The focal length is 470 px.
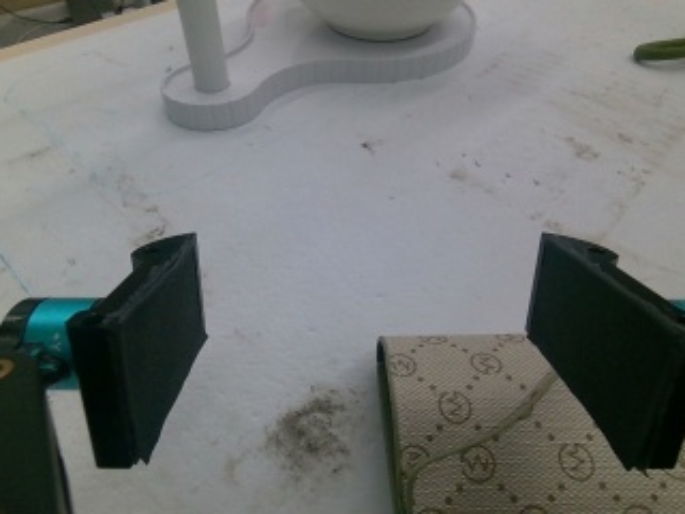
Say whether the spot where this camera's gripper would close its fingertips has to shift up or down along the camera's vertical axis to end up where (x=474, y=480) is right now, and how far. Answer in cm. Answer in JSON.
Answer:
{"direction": "down", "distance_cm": 4.6}

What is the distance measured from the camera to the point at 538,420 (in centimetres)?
11.8

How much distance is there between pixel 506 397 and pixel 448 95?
0.220 metres

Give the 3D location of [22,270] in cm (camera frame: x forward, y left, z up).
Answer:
(18.6, 13.2, -0.6)

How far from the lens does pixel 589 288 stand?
8.6 centimetres

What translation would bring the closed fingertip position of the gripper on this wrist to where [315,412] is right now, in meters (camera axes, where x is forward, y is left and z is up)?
(0.036, 0.014, -0.043)

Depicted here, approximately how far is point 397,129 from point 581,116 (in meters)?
0.113

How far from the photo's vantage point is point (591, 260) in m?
0.089

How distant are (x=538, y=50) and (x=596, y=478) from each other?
0.320 meters

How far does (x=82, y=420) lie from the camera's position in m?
0.140

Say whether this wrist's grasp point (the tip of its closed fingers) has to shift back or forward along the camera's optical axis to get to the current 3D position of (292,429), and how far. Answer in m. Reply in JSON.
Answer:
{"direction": "forward", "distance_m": 0.033}

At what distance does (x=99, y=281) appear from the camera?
18.3 centimetres

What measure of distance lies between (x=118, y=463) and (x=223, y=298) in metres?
0.111

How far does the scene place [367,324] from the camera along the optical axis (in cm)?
17.4

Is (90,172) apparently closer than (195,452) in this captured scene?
No

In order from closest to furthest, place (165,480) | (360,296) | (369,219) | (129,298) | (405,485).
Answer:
(129,298)
(405,485)
(165,480)
(360,296)
(369,219)

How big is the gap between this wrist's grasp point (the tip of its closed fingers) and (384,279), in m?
0.077

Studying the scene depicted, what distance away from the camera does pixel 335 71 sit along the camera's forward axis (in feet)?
0.981

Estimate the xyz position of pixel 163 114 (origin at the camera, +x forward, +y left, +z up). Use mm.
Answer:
(270, 106, 84)

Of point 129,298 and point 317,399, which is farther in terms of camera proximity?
point 317,399

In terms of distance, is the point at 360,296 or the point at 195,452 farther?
the point at 360,296

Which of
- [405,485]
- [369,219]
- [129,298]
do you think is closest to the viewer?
[129,298]

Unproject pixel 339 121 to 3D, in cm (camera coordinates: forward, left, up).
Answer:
(27.0, 0.2, 7.9)

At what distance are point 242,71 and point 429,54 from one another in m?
0.121

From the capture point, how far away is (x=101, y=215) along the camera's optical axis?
0.210 m

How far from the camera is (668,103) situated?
0.294 meters
